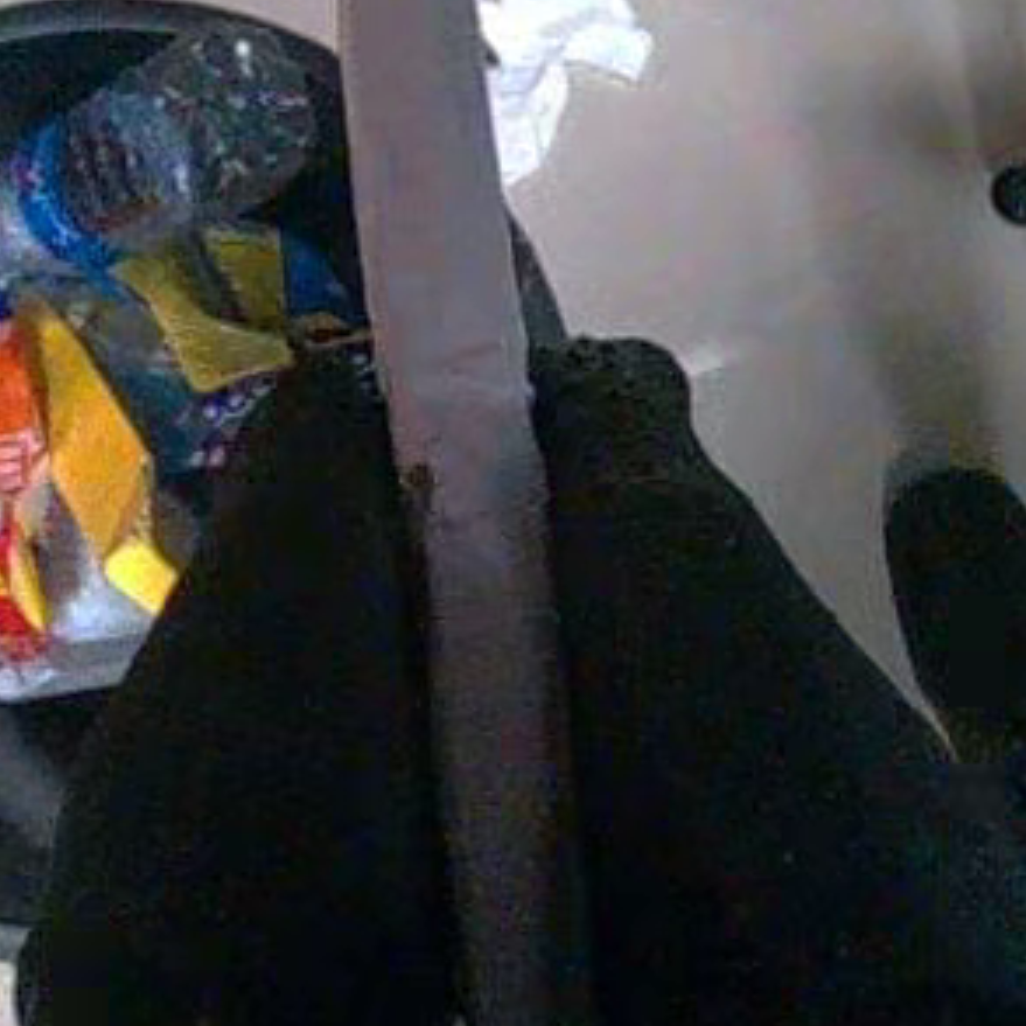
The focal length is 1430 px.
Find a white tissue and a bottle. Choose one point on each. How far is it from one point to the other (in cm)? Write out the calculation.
White tissue: pixel (562, 15), depth ≈ 66.2 cm
Bottle: pixel (197, 138), depth ≈ 38.8 cm
Gap in the image plane ≈ 16.7 cm
Depth gap = 66.2 - 38.8 = 27.4 cm
Straight-line distance = √(gap in the image plane² + depth gap²) = √(16.7² + 27.4²) = 32.1 cm
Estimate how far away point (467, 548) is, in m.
0.079
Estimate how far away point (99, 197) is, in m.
0.407
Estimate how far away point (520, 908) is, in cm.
6.9
